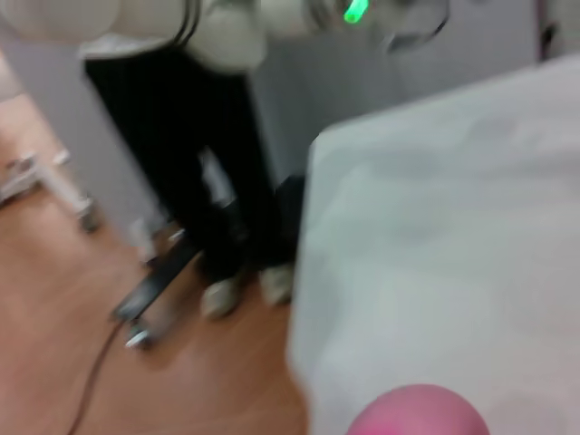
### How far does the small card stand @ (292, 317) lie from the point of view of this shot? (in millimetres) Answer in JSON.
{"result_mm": null}

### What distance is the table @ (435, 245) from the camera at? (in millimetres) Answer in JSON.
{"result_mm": 532}

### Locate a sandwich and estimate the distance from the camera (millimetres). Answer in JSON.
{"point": null, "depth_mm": null}

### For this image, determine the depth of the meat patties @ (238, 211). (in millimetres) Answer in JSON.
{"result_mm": null}

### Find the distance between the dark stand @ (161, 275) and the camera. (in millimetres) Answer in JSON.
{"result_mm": 1677}

